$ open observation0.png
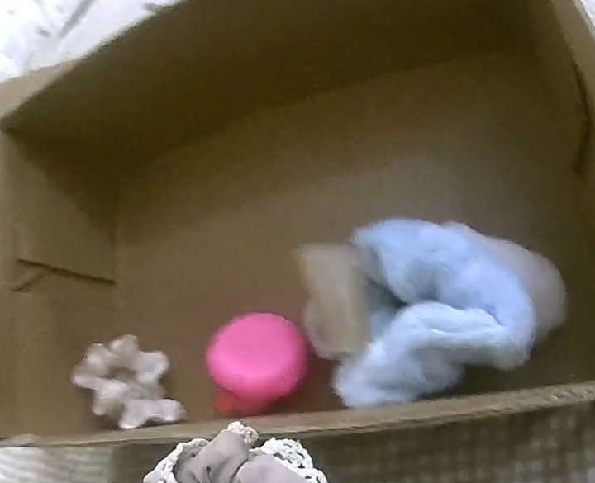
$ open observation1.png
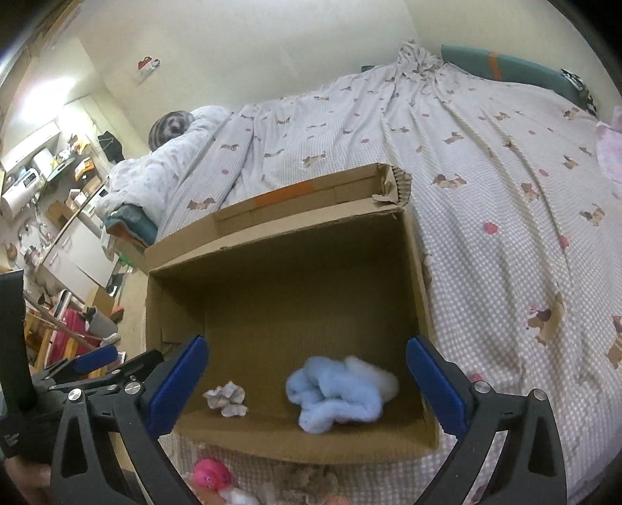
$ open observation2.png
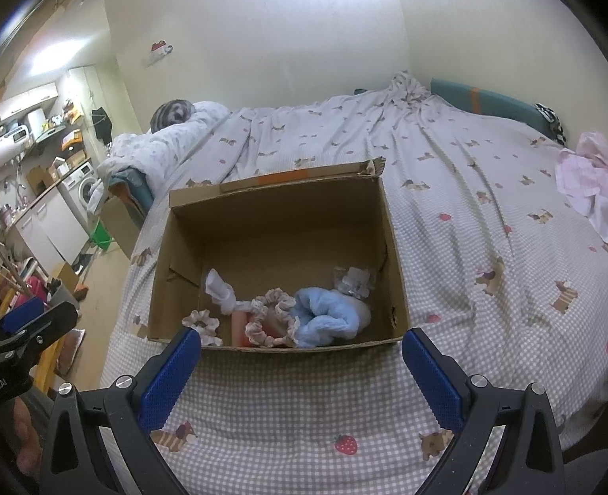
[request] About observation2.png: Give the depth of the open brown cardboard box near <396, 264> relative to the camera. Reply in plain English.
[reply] The z-distance from the camera to the open brown cardboard box near <396, 264> is 8.7 in.
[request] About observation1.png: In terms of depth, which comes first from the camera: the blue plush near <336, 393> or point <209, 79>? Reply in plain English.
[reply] Between the blue plush near <336, 393> and point <209, 79>, the one more in the foreground is the blue plush near <336, 393>.
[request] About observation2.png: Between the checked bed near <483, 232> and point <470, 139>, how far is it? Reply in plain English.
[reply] Measured in 3D, the distance from point <470, 139> to the checked bed near <483, 232> is 23.2 in.
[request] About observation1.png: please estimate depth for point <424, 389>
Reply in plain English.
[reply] Looking through the camera, point <424, 389> is about 3.3 in away.
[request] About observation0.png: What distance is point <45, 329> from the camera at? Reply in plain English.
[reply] Along the camera's viewing axis, point <45, 329> is 9.9 in out.
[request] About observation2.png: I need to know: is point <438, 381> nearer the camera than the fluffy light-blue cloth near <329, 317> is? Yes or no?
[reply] Yes.
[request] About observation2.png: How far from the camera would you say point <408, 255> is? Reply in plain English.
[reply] The depth of point <408, 255> is 13.8 in.
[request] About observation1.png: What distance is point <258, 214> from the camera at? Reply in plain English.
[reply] The photo places point <258, 214> at a depth of 14.7 in.
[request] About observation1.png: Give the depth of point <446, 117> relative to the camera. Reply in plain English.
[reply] From the lens, point <446, 117> is about 19.4 in away.
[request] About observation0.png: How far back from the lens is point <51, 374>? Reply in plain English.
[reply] Point <51, 374> is at a depth of 9.6 in.
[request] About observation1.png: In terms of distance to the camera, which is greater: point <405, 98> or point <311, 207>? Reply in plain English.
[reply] Comparing point <311, 207> and point <405, 98>, the more distant object is point <405, 98>.
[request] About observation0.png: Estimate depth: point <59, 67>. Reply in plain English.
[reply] Point <59, 67> is at a depth of 12.7 in.
